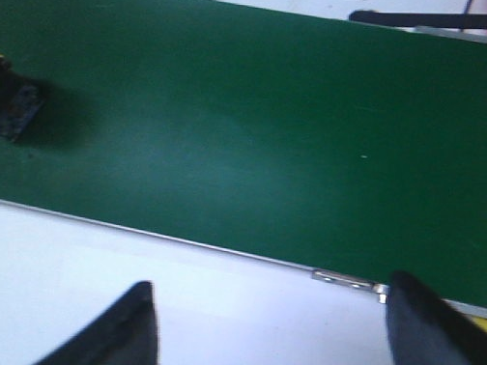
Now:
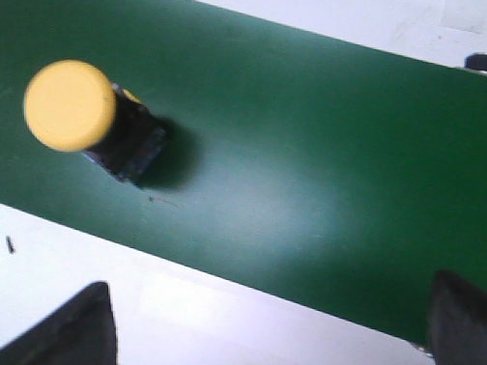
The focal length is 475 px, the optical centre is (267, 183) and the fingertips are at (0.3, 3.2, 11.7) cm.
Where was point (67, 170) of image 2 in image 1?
out of view
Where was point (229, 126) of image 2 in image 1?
[106, 85]
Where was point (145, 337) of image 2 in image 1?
[67, 307]
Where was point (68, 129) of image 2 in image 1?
out of view
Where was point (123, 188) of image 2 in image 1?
[2, 148]
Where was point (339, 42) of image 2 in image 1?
[204, 1]
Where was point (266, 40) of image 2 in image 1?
[132, 3]
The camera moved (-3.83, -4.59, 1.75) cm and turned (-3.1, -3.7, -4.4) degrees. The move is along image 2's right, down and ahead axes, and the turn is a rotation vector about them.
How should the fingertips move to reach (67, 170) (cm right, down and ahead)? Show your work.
In image 1: out of view, so can't triangulate
Depth by eye ≈ 27.3 cm
Right of the camera = (x − centre x) × depth / focal length = (67 − 267) × 27.3 / 475 = -11.5 cm
Down from the camera = (y − centre y) × depth / focal length = (170 − 183) × 27.3 / 475 = -0.7 cm
From the fingertips = (right, down, depth) − fingertips = (-11.5, -0.7, 27.3) − (0.3, 3.2, 11.7) = (-11.8, -3.9, 15.6) cm
Between the fingers? no
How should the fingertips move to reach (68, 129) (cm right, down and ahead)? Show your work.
In image 1: out of view, so can't triangulate
Depth by eye ≈ 19.1 cm
Right of the camera = (x − centre x) × depth / focal length = (68 − 267) × 19.1 / 475 = -8.0 cm
Down from the camera = (y − centre y) × depth / focal length = (129 − 183) × 19.1 / 475 = -2.2 cm
From the fingertips = (right, down, depth) − fingertips = (-8.0, -2.2, 19.1) − (0.3, 3.2, 11.7) = (-8.3, -5.4, 7.4) cm
Between the fingers? no
